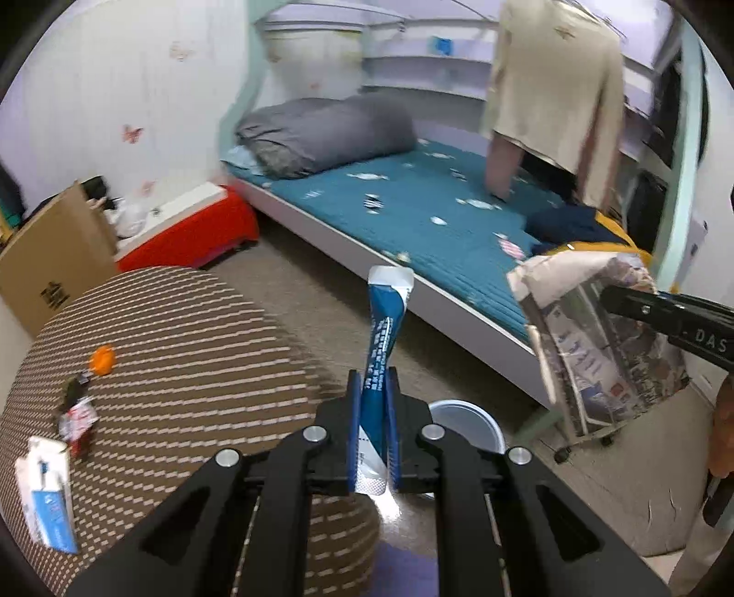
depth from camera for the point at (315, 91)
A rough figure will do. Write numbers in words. One hundred forty-seven centimetres.
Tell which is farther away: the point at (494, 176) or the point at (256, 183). The point at (256, 183).
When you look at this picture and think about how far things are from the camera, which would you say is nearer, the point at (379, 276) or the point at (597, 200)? The point at (379, 276).
